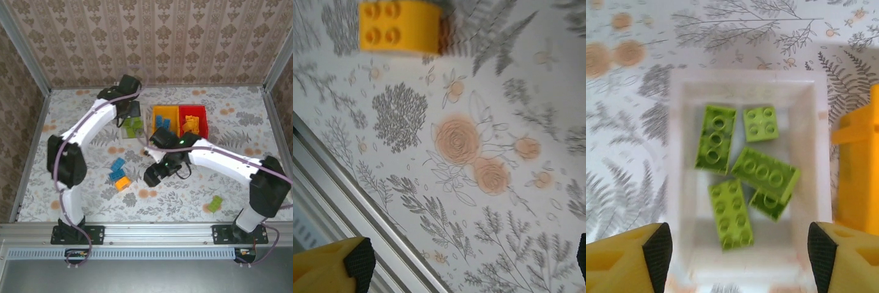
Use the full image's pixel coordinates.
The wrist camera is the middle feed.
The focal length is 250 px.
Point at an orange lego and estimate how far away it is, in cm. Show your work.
Location: (399, 28)
Opposite edges: (359, 23), (438, 28)
Size in the image = √((438 − 359)² + (28 − 23)²) = 79 px
Physical size ≈ 5.6 cm
Depth = focal length × physical size ÷ size in the image = 250 × 5.6 ÷ 79 = 17.7 cm
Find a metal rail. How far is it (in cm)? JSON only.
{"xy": [331, 191], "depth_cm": 27.2}
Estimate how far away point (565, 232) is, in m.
0.194
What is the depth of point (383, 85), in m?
0.223
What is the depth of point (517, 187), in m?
0.200
